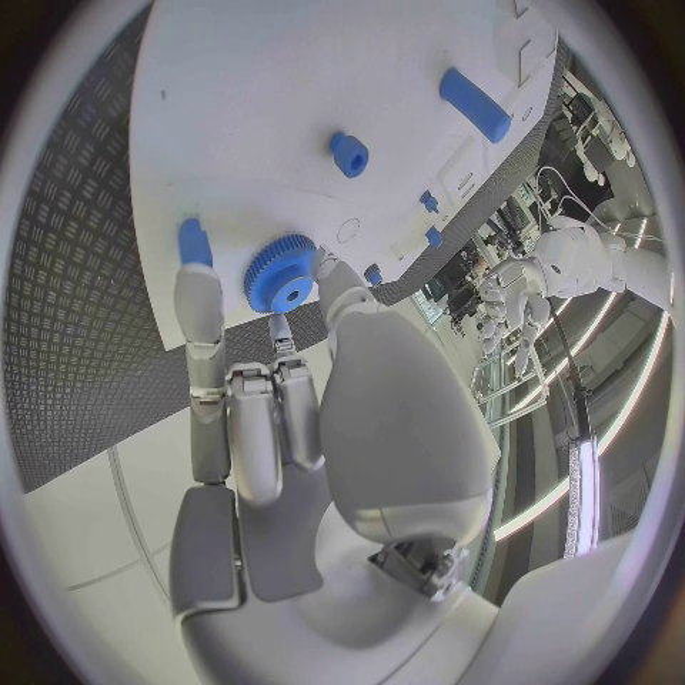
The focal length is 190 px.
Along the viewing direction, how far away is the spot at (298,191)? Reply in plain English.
About 3.6 inches from the camera.
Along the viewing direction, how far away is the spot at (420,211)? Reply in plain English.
About 7.6 inches from the camera.
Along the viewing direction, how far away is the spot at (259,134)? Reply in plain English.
About 2.1 inches from the camera.
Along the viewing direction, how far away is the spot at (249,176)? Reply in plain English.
About 2.6 inches from the camera.
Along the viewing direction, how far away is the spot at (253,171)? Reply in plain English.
About 2.6 inches from the camera.
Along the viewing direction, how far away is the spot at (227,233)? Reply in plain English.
About 3.3 inches from the camera.
